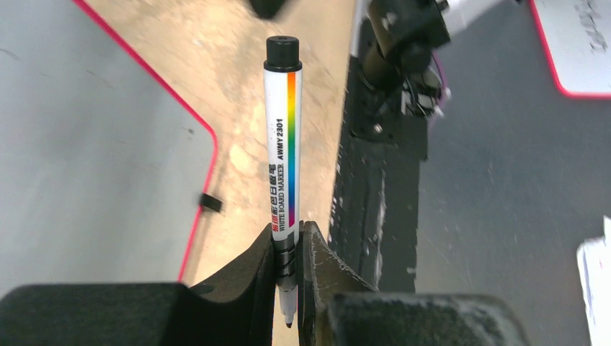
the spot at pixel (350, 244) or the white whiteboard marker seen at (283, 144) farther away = spot at pixel (350, 244)
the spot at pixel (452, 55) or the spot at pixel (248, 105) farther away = spot at pixel (452, 55)
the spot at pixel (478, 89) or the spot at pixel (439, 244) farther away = spot at pixel (478, 89)
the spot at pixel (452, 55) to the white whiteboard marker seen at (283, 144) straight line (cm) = 49
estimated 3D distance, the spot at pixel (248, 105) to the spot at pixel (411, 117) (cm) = 22
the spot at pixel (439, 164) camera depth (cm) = 42
